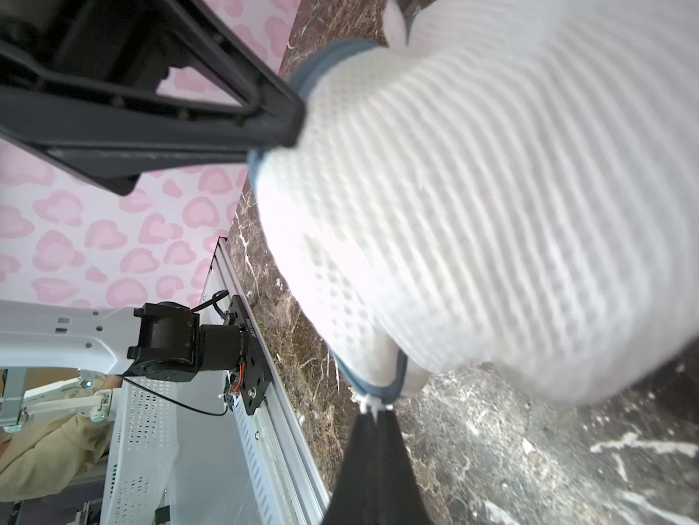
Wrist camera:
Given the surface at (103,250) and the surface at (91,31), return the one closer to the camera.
the surface at (91,31)
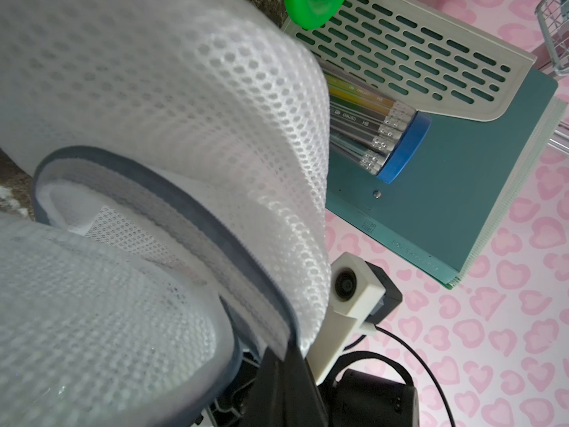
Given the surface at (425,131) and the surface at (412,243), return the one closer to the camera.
the surface at (425,131)
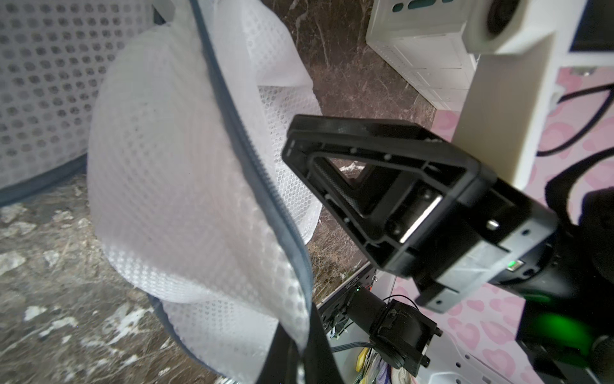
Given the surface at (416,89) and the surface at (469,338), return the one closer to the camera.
the surface at (416,89)
